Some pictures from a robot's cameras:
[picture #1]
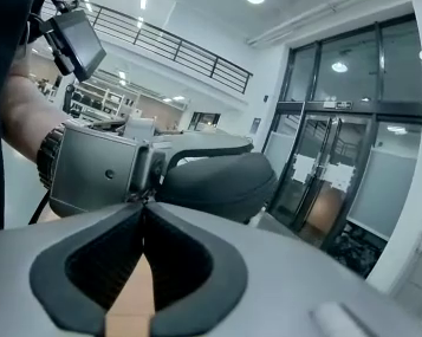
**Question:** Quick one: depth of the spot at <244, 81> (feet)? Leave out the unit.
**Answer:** 17.3

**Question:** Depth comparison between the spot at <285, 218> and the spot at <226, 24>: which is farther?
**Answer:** spot at <226, 24>

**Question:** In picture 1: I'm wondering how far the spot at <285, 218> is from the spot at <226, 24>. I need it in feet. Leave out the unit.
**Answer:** 18.2

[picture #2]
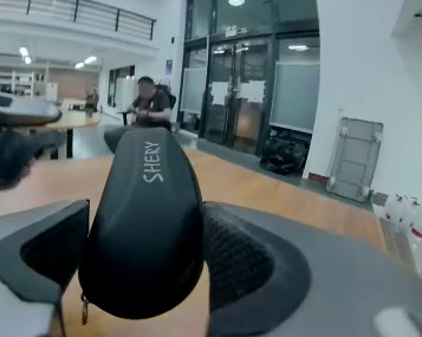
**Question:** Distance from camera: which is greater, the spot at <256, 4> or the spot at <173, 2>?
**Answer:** spot at <173, 2>

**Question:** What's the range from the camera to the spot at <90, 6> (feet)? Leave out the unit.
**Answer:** 8.3

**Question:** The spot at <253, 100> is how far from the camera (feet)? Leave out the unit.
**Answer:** 11.6

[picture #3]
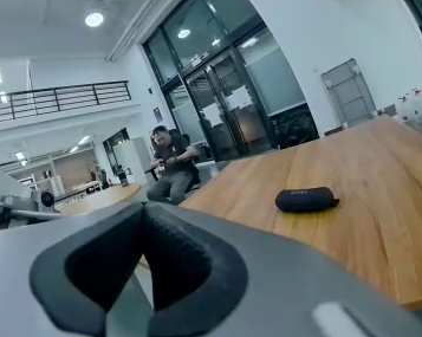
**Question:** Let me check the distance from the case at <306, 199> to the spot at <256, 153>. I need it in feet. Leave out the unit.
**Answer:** 12.9

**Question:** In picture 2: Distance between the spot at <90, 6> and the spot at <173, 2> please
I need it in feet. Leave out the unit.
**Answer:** 7.7

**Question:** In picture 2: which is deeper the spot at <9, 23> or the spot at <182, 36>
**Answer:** spot at <182, 36>

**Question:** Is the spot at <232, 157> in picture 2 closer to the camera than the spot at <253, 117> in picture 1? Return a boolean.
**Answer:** True

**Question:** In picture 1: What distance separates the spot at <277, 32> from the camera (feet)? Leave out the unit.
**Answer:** 13.3

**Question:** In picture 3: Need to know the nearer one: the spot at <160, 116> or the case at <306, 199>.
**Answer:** case at <306, 199>

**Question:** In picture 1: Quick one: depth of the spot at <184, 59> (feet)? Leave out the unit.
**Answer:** 13.9

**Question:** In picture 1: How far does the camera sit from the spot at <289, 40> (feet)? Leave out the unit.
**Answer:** 13.4

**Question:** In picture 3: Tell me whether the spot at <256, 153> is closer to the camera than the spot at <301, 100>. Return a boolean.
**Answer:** False

